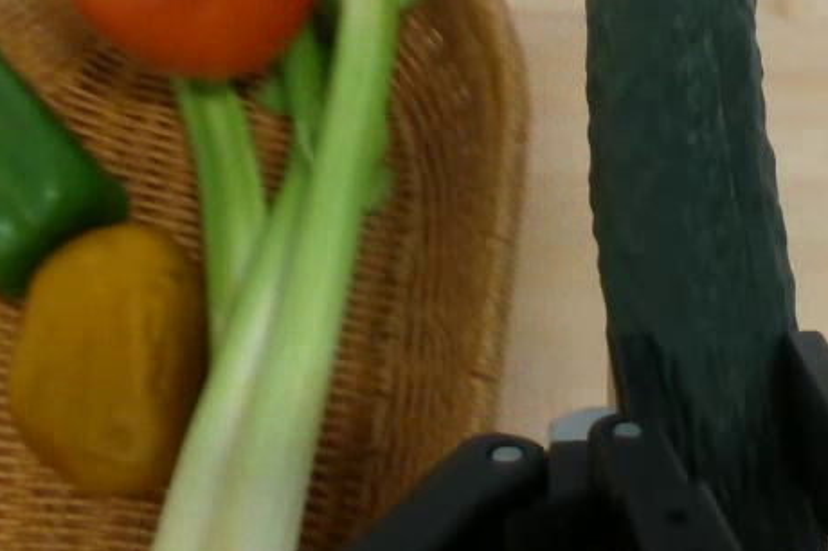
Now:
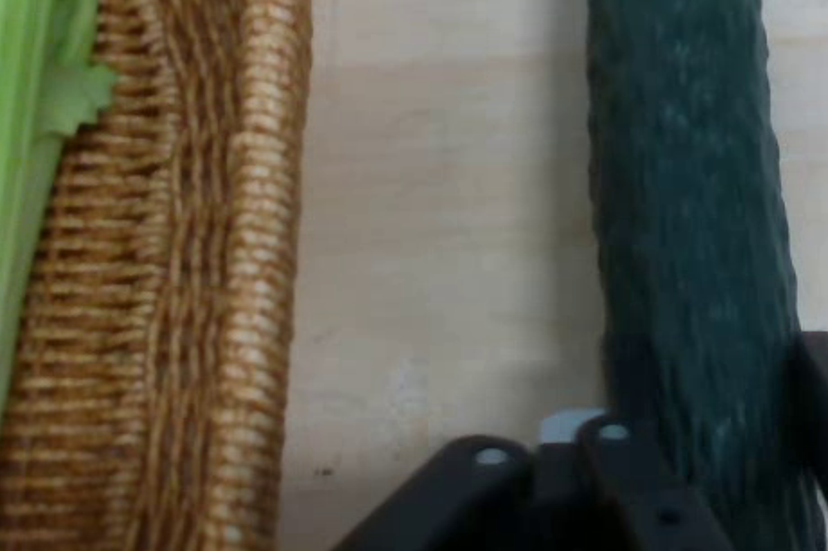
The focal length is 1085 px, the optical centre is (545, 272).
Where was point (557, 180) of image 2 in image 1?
hidden
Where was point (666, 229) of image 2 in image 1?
moved
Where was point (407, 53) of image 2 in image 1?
[559, 169]
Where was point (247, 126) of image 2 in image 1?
[493, 236]
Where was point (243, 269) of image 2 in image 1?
[487, 310]
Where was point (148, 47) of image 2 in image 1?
[405, 154]
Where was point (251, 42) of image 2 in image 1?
[497, 190]
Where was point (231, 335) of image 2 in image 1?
[480, 344]
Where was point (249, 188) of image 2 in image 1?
[492, 269]
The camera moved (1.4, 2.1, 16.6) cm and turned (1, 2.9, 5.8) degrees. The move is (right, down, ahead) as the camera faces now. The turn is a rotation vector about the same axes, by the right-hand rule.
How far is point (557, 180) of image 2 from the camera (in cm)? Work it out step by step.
Same point in image 1: hidden, so can't triangulate
Estimated depth ≈ 25.7 cm
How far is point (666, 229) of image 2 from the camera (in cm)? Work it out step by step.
Same point in image 1: it moved, so can't triangulate
Estimated depth ≈ 19.0 cm
